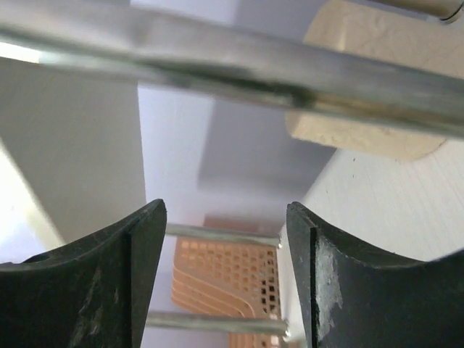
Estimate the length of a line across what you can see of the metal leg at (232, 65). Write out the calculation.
True span ≈ 2.3 cm
Endpoints: (227, 98), (238, 28)
Span in the image = √((238 - 227)² + (98 - 28)²) = 71 px
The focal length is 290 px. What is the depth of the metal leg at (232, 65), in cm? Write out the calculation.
Distance = focal length · true span / span in the image = 290 · 2.3 / 71 = 9.4 cm
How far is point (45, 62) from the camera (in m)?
0.094
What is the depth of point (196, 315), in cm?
46.4
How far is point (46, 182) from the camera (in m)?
0.150
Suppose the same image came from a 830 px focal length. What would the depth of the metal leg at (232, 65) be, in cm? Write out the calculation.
Distance = focal length · true span / span in the image = 830 · 2.3 / 71 = 26.9 cm
